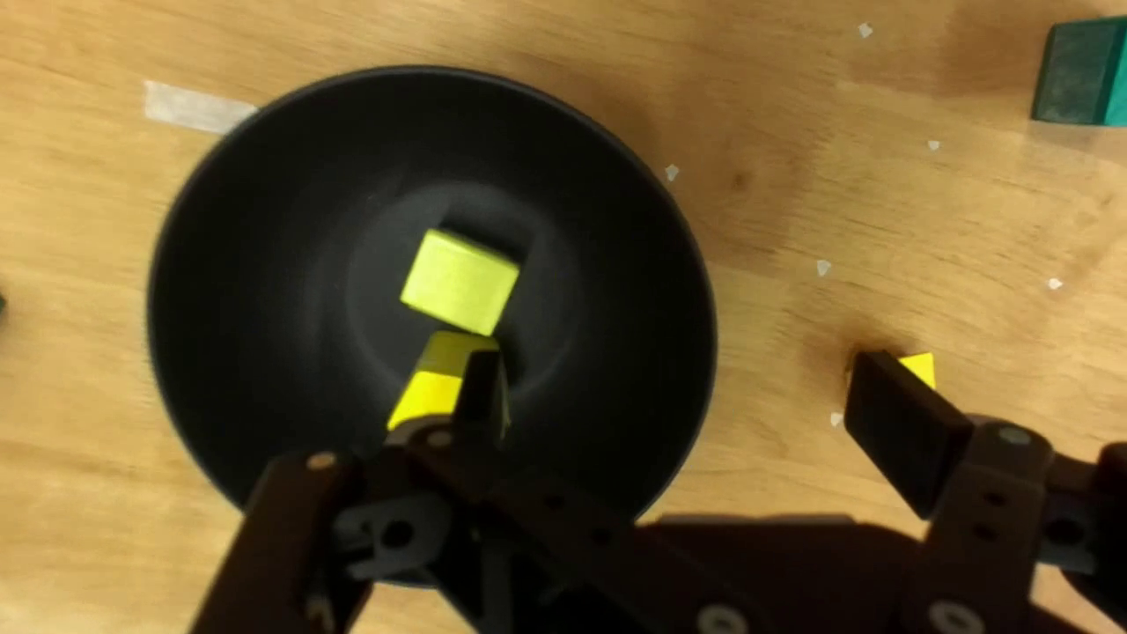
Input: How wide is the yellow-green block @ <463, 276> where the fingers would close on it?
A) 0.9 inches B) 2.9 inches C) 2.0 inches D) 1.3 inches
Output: D
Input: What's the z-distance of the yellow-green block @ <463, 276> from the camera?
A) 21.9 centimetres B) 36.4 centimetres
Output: A
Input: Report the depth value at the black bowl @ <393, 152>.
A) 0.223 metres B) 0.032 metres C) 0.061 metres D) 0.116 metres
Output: A
